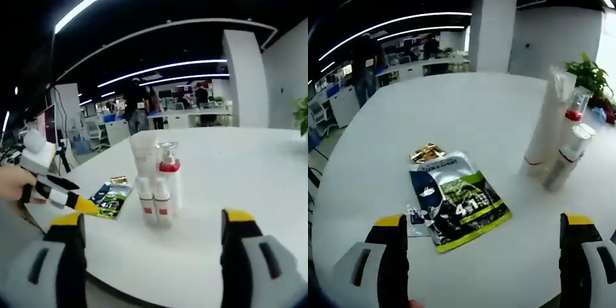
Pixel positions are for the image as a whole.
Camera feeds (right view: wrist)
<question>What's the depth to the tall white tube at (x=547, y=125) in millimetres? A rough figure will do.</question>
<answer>152 mm.</answer>
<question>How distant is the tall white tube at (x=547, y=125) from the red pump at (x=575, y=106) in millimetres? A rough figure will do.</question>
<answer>68 mm.</answer>
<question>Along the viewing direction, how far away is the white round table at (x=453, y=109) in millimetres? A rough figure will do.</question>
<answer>421 mm.</answer>
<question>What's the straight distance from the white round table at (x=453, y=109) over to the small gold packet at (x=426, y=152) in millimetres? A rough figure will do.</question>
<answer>208 mm.</answer>
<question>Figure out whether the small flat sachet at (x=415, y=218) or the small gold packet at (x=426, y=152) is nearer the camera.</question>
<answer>The small flat sachet.</answer>
